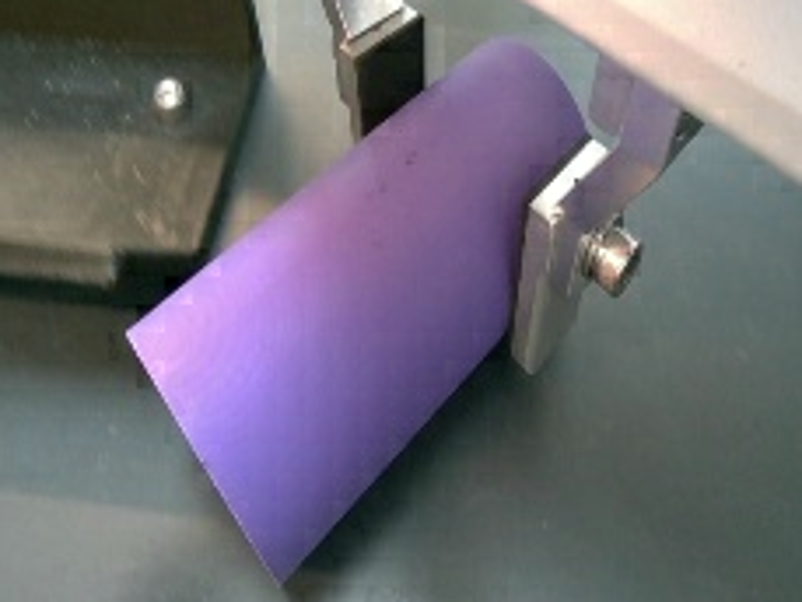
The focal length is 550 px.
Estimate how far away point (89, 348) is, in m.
0.154
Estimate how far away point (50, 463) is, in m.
0.140
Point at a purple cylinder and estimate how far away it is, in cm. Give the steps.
Pixel: (302, 358)
Edges: (200, 459), (541, 179)
Size in pixels = sqrt((541 - 200)^2 + (459 - 179)^2) = 441 px
Physical size ≈ 9.1 cm
Depth = focal length * physical size / size in pixels = 550 * 9.1 / 441 = 11.3 cm
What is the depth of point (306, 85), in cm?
20.1
